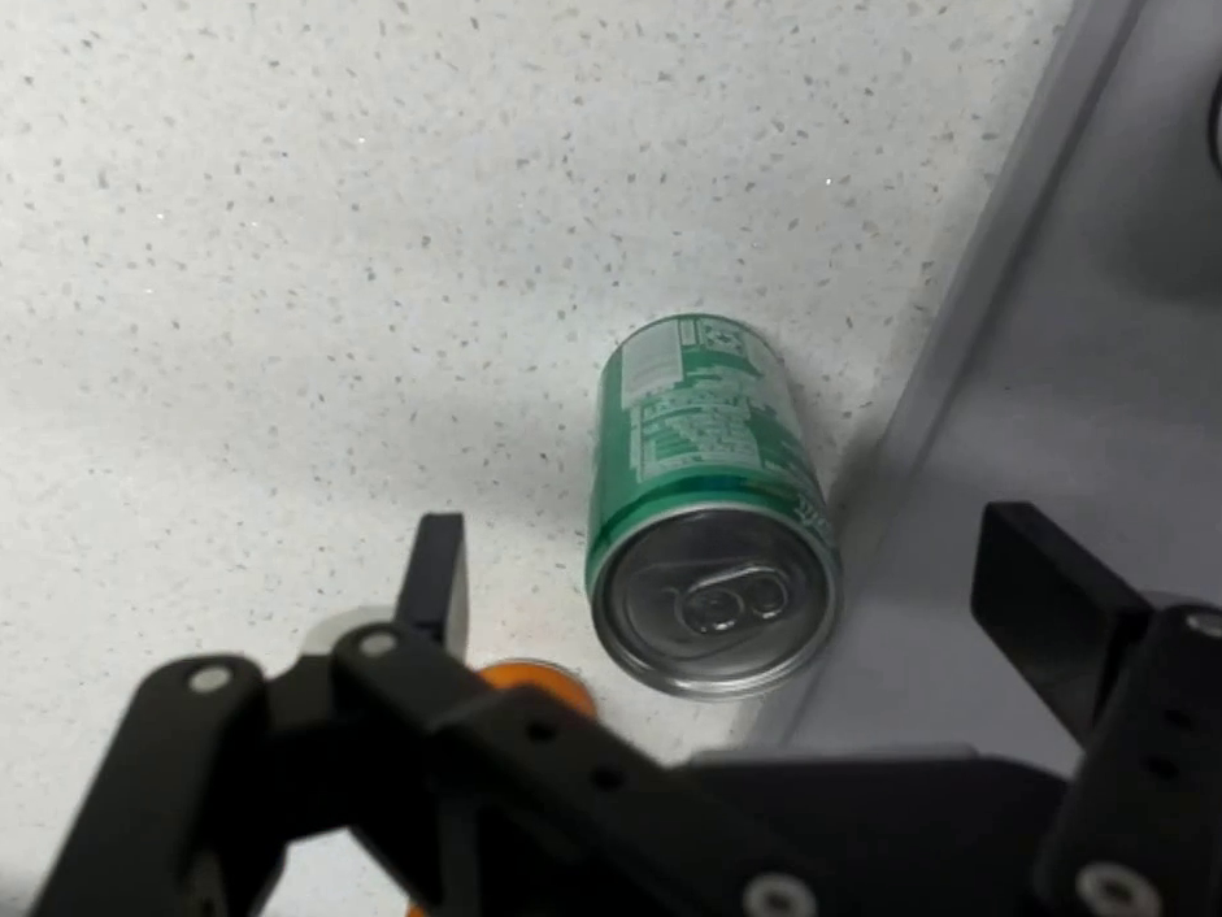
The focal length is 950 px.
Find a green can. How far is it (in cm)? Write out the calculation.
Pixel: (698, 417)
Edge pixels: (590, 505), (826, 505)
Size in pixels = 826 - 590 = 236 px
Physical size: about 5.2 cm
Distance = focal length * physical size / size in pixels = 950 * 5.2 / 236 = 20.9 cm
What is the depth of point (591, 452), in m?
0.309
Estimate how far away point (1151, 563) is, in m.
0.309
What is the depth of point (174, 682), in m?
0.105
